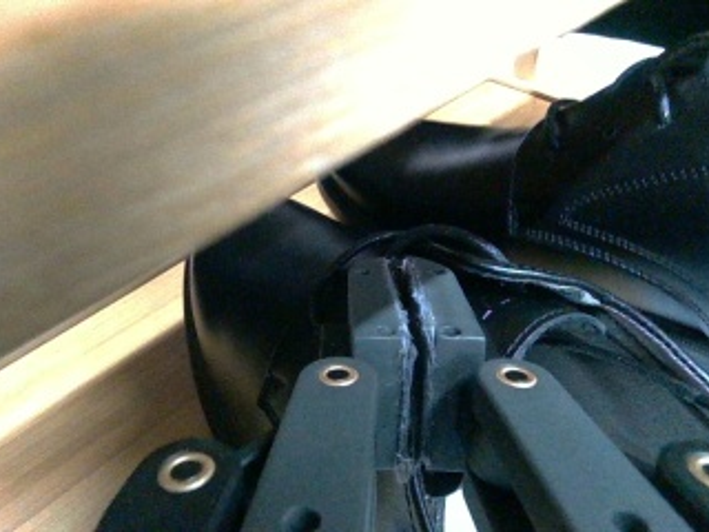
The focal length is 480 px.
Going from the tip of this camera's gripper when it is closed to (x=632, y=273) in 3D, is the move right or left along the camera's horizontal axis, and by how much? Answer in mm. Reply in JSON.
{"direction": "right", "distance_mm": 79}

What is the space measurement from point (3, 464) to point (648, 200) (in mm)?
275

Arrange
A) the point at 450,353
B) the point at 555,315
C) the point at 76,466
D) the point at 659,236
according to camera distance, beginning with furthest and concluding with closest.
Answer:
the point at 76,466, the point at 659,236, the point at 555,315, the point at 450,353

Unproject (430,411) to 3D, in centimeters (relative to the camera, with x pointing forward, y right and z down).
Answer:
(7.9, 1.3, 2.4)

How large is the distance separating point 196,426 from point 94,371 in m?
0.07

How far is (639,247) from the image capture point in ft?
0.49

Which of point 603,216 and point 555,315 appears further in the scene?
point 603,216

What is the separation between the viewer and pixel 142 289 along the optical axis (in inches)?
10.81

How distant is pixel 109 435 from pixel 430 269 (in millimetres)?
183

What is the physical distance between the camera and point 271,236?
0.20 meters

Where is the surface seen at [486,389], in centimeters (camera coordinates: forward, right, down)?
(6.8, 1.9, 1.8)

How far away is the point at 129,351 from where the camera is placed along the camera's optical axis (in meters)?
0.24

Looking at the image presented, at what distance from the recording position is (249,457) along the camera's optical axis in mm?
58

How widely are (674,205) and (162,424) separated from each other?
8.48 inches

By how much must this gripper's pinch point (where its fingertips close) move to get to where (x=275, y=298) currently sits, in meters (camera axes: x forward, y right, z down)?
(0.061, -0.038, 0.004)

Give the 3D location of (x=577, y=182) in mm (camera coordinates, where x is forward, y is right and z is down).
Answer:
(162, 75, -28)

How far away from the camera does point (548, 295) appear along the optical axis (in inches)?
4.78

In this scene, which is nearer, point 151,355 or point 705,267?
point 705,267

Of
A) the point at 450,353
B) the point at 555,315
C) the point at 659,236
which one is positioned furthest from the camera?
the point at 659,236

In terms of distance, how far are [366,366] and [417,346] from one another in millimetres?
13

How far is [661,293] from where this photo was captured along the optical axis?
148mm

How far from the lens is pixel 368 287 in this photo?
0.315 ft

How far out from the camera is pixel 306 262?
18.0cm

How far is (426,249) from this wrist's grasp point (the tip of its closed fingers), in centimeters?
3.1

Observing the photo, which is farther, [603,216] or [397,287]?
[603,216]

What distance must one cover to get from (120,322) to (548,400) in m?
0.25

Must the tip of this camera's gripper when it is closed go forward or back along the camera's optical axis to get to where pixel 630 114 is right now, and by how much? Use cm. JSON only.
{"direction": "forward", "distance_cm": 3.7}
